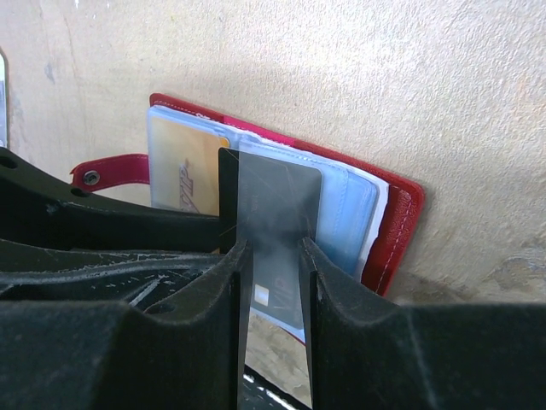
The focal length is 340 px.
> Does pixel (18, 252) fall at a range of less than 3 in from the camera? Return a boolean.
False
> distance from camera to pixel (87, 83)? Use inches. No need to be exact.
Approximately 10 in.
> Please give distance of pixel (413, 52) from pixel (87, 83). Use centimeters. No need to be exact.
Approximately 23 cm.
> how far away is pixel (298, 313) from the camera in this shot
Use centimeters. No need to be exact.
Approximately 17 cm.
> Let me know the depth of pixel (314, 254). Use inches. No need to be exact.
Approximately 5 in.
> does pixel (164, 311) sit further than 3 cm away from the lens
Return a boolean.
True
